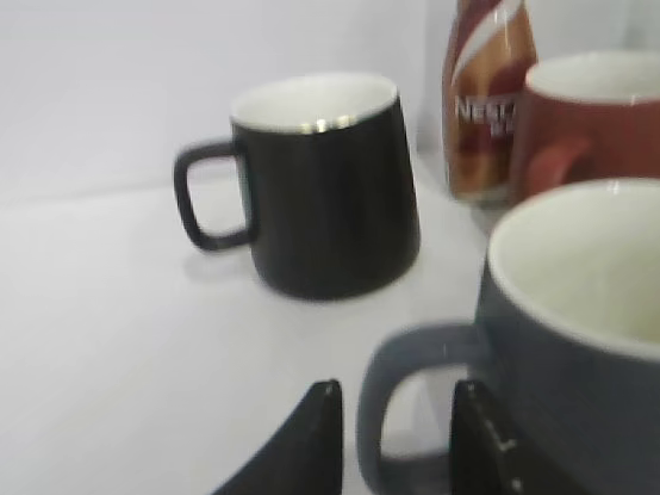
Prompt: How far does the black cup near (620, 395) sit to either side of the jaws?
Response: 1.8 inches to the right

